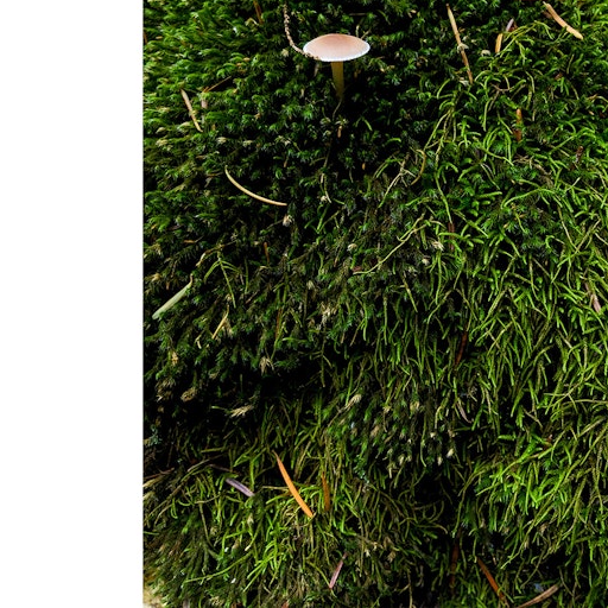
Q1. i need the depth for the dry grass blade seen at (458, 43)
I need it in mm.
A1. 172 millimetres

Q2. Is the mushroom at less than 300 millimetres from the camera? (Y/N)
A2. Y

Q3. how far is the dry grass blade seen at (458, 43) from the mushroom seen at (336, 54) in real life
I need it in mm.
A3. 31 millimetres

